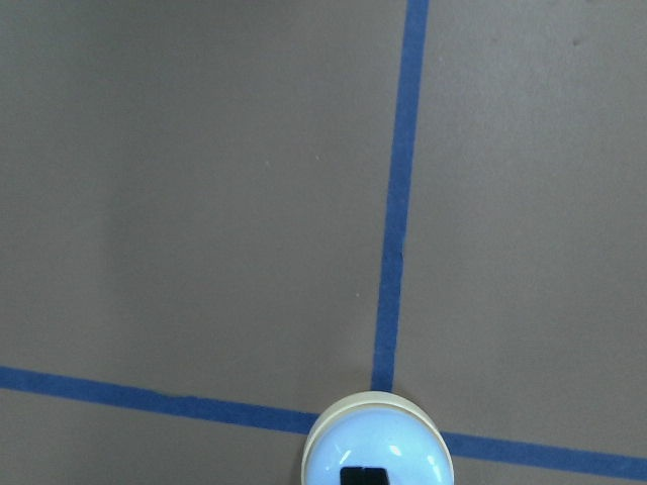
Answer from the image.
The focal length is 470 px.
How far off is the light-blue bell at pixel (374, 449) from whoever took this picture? 177 mm.
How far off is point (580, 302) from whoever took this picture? 207 mm.
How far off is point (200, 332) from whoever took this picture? 214 mm.
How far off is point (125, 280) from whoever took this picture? 217 mm.
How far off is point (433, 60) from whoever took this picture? 216 mm.
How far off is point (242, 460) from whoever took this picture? 210 mm.
